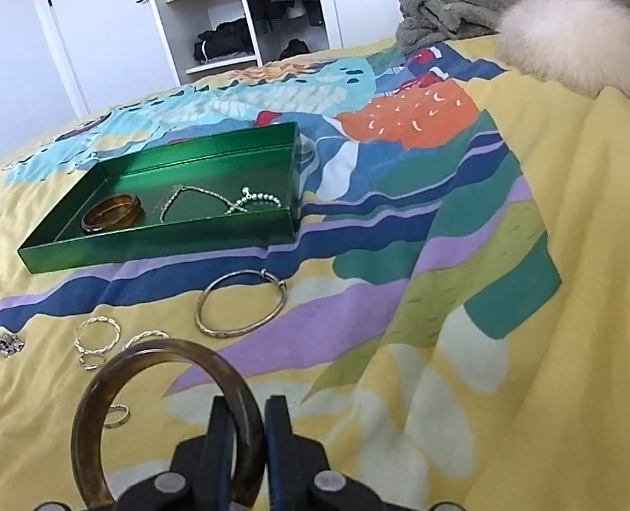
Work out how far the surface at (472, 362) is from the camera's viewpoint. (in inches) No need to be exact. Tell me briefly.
Measured from the camera, the surface at (472, 362) is 7 inches away.

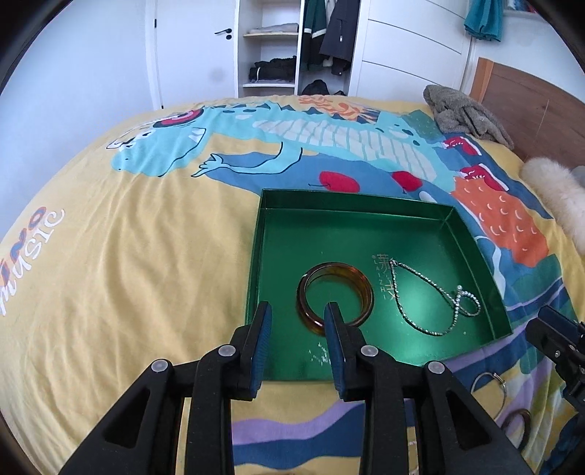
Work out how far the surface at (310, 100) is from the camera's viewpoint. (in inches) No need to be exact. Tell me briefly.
Measured from the camera, the surface at (310, 100) is 30 inches away.

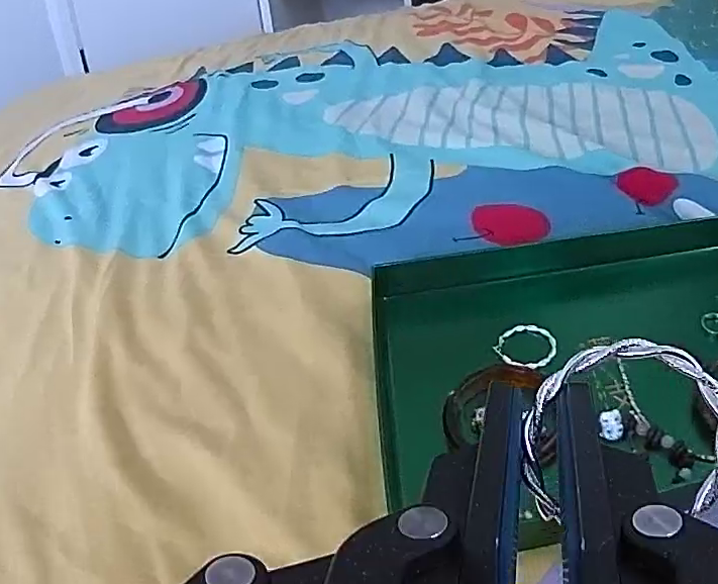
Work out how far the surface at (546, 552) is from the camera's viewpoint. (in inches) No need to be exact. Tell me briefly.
Measured from the camera, the surface at (546, 552) is 12 inches away.

